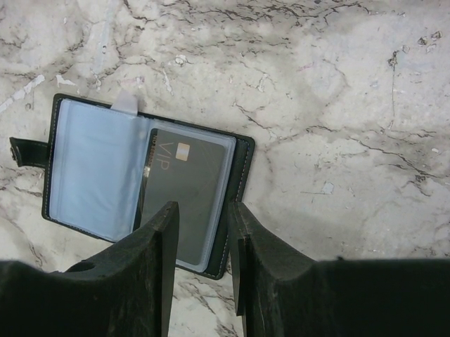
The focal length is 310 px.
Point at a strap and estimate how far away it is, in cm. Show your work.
Position in the image: (28, 150)
Edges: (27, 165), (29, 139)
Size in the image = sqrt((29 - 27)^2 + (165 - 139)^2) = 26 px
Real size: about 1.9 cm
Distance = focal length * real size / size in the image = 310 * 1.9 / 26 = 22.7 cm
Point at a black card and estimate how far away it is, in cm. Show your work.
Position in the image: (183, 159)
Edges: (141, 191), (214, 203)
Size in the image = sqrt((214 - 141)^2 + (203 - 191)^2) = 74 px
Real size: about 5.3 cm
Distance = focal length * real size / size in the image = 310 * 5.3 / 74 = 22.2 cm
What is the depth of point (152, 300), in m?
0.086
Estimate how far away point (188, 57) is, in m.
0.207
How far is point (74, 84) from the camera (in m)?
0.232
